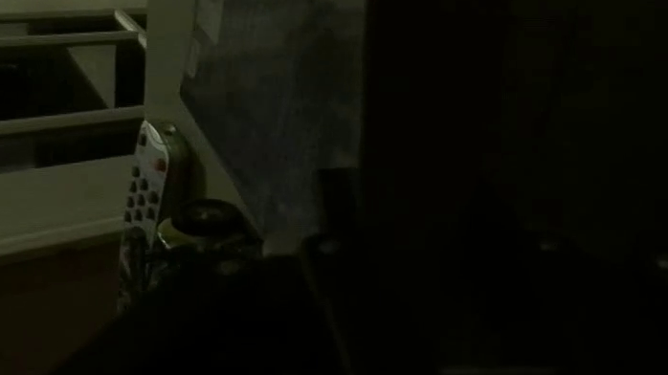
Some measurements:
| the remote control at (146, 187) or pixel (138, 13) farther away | pixel (138, 13) |
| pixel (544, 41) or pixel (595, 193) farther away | pixel (595, 193) |
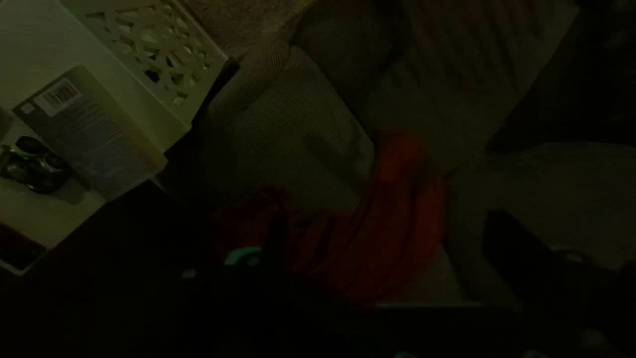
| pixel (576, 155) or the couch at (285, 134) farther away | pixel (576, 155) |
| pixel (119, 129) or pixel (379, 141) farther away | pixel (379, 141) |
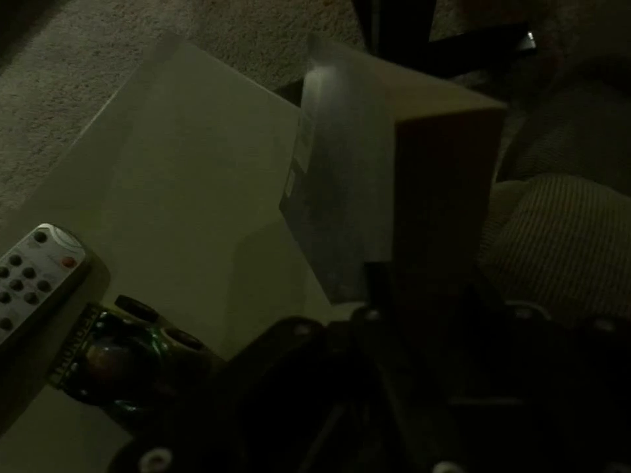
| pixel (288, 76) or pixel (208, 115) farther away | pixel (288, 76) |
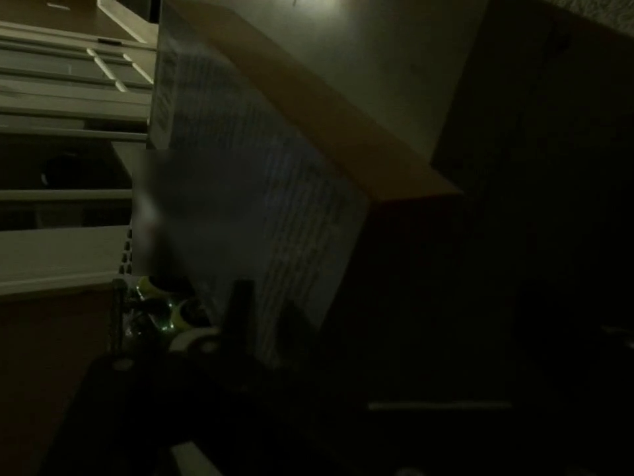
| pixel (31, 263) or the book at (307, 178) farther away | pixel (31, 263) |
